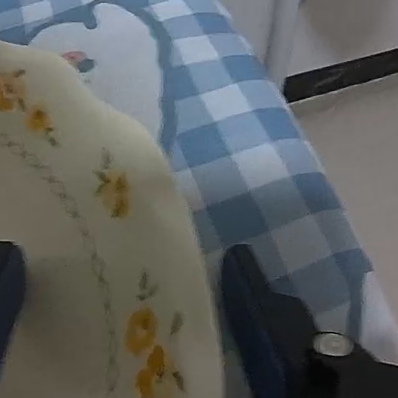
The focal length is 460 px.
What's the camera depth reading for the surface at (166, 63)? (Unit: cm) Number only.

17.2

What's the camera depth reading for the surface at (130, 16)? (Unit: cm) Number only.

18.8

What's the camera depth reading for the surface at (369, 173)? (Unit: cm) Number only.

101.7

